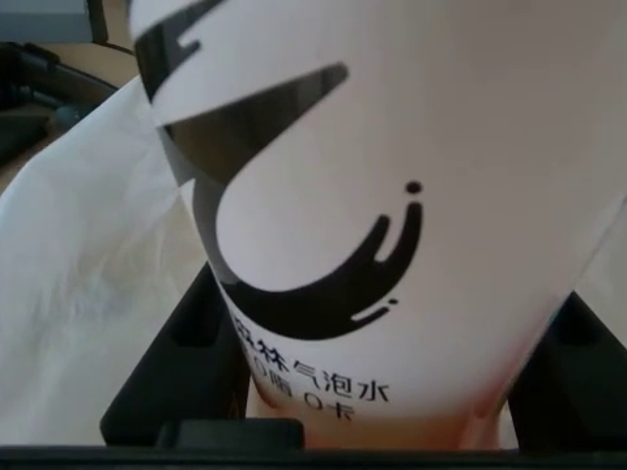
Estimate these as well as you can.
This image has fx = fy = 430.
What's the distance to the spot at x=140, y=422 from the camera position? Measure in cm. Answer in JSON.
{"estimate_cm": 6.6}
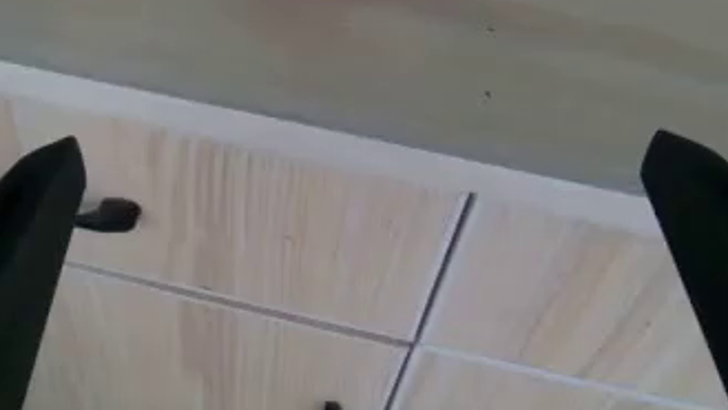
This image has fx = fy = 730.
What's the distance to the spot at x=275, y=198 from the camera position? Measure in cm. Answer in JSON.
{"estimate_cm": 32.6}
